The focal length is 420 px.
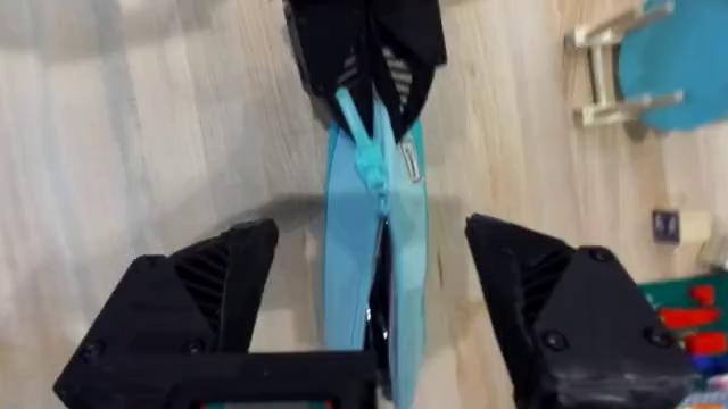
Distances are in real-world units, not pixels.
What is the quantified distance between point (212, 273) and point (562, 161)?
33.6 centimetres

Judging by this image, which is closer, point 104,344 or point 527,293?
point 104,344

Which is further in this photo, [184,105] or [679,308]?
[679,308]

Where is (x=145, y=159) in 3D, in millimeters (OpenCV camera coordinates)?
(-181, -31, 337)

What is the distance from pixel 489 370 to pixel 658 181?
239 millimetres

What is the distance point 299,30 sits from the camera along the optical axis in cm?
22.7

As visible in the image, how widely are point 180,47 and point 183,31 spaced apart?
0.044 ft

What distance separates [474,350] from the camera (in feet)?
1.230

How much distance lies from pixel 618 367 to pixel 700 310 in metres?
0.388

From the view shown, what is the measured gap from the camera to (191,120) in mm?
341

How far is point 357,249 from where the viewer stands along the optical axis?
28.0cm

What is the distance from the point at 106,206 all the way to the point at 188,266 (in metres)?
0.243

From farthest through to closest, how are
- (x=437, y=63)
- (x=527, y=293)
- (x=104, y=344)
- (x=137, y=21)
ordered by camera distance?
1. (x=137, y=21)
2. (x=437, y=63)
3. (x=527, y=293)
4. (x=104, y=344)

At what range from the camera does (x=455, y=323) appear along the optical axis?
0.372m

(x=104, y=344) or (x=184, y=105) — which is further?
(x=184, y=105)

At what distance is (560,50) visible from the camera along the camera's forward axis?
1.236 ft

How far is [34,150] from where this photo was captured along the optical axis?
32.7cm

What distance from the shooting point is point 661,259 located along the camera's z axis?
39.6cm

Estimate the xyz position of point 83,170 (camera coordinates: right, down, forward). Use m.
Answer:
(-0.228, -0.022, 0.331)

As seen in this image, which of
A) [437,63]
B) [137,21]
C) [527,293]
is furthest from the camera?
[137,21]

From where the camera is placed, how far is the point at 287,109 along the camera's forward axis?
1.148 ft

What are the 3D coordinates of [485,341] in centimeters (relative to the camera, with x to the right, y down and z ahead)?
(10.5, 13.0, 37.6)

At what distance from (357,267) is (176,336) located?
6.81 inches
